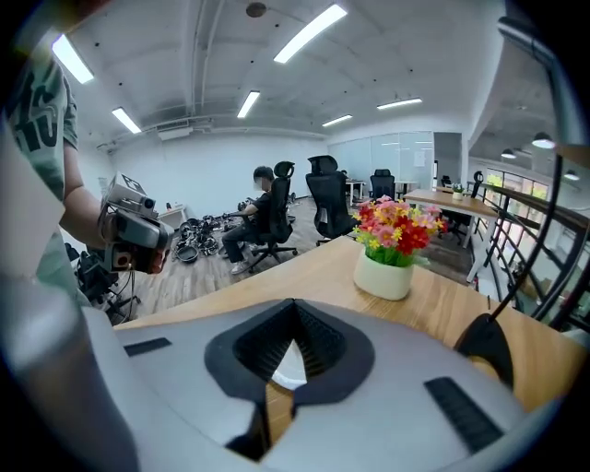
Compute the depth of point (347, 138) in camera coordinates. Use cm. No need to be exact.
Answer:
470 cm
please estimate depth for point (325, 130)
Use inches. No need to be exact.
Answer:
199 in
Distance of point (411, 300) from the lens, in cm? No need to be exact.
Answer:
23 cm
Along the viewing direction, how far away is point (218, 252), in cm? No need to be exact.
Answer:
198 cm
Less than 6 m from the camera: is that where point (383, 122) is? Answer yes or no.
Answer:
yes
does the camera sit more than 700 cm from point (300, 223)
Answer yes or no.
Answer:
no
